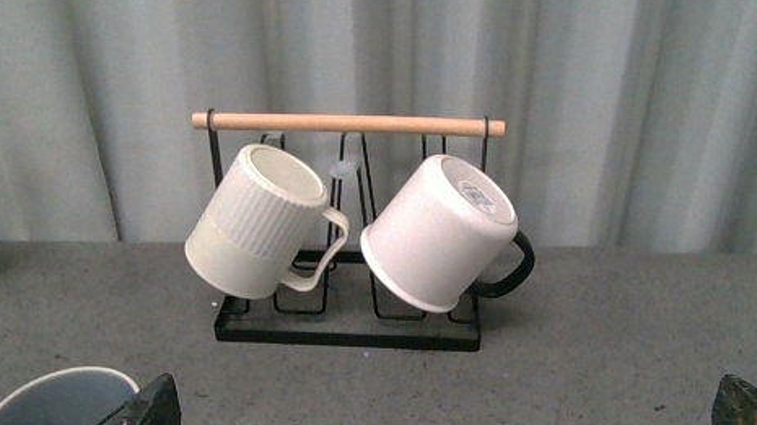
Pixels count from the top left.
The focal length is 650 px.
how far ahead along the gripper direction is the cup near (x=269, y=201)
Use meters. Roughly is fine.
Approximately 0.34 m.

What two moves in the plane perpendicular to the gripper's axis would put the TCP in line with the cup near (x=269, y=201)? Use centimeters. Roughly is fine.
You'd move 9 cm left and 13 cm down.

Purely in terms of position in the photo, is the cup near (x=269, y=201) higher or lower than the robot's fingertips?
In the photo, the cup near (x=269, y=201) appears higher than the robot's fingertips.

